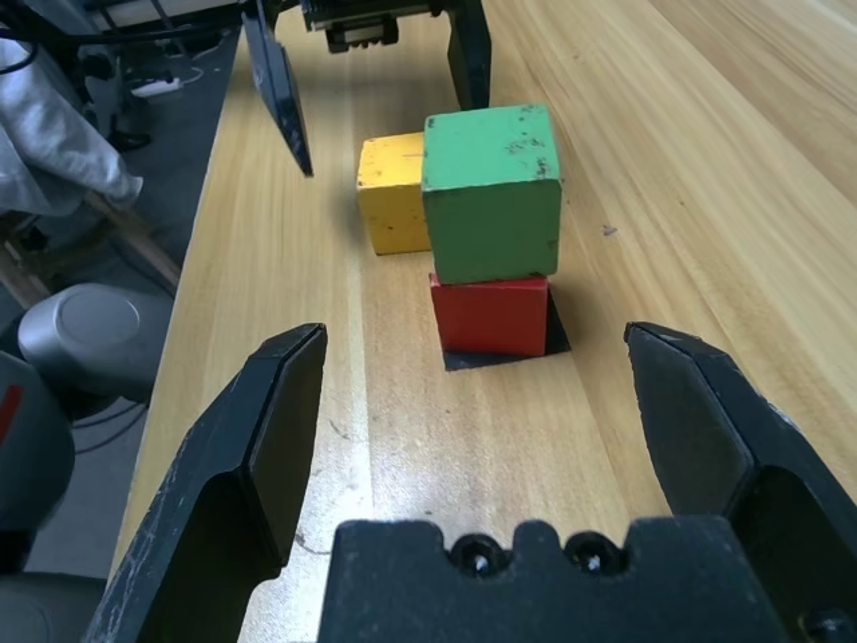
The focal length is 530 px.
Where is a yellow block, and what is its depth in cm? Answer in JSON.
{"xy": [391, 160], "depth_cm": 23.3}
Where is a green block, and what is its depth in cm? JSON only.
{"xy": [492, 193], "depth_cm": 15.1}
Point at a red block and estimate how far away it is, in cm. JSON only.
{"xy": [498, 318], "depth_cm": 19.2}
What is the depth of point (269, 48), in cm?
21.4
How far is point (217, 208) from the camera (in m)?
0.296
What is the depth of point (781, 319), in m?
0.199
